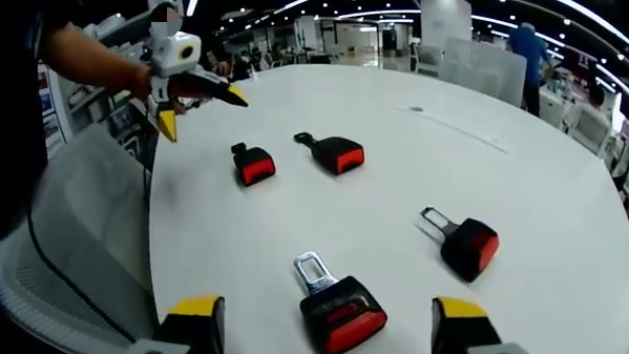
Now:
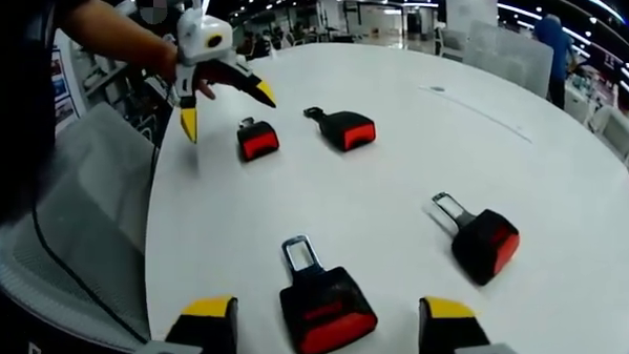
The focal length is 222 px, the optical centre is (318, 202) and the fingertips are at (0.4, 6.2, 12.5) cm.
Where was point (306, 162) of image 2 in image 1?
[302, 185]
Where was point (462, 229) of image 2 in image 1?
[448, 237]
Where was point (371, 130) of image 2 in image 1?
[360, 154]
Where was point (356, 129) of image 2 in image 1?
[347, 154]
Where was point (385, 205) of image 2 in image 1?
[379, 221]
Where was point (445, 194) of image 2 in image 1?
[431, 208]
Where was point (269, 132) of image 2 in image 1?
[265, 158]
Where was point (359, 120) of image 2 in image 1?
[350, 145]
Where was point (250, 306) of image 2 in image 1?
[269, 317]
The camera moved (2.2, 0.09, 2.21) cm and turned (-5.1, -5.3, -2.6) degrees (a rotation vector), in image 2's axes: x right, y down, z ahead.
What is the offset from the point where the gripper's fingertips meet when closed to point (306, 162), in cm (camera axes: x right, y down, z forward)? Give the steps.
Match in image 1: (302, 185)
Lens distortion: small
With the camera's turn undone = (302, 185) rotated by (5.1, 5.3, 2.6) degrees = (324, 165)
Parallax in x = 324 - 306 = 18 px
Pixels from centre = 324 - 318 = 6 px
Depth = (focal length × move right - pixels from centre × move ahead) / parallax = (222 × 2.2 - 6 × 2.21) / 18 = (488.4 - 13.26) / 18 = 475.14 / 18 = 26.4 cm
Right of the camera ≈ -1.5 cm
Down from the camera ≈ -4.9 cm
Offset = (right, down, depth) - fingertips = (-1.5, -4.9, 26.4) - (0.4, 6.2, 12.5) = (-1.9, -11.1, 13.9) cm
Between the fingers? no
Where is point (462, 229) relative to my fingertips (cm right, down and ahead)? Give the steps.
Match in image 1: (448, 237)
Lens distortion: too large to triangulate
Depth ≈ 14.3 cm
Right of the camera ≈ 11.0 cm
Down from the camera ≈ 2.0 cm
Offset = (right, down, depth) - fingertips = (11.0, 2.0, 14.3) - (0.4, 6.2, 12.5) = (10.6, -4.2, 1.8) cm
Between the fingers? no
